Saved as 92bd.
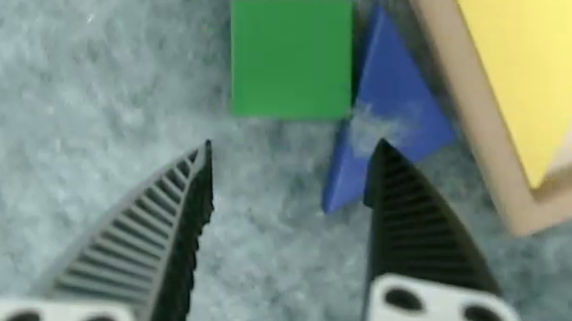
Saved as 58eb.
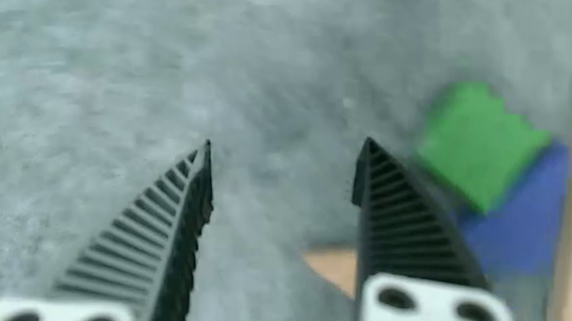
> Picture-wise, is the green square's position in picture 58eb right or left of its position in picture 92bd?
right
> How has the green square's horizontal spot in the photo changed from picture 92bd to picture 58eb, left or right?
right
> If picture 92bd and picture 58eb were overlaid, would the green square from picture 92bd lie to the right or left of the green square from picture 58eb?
left
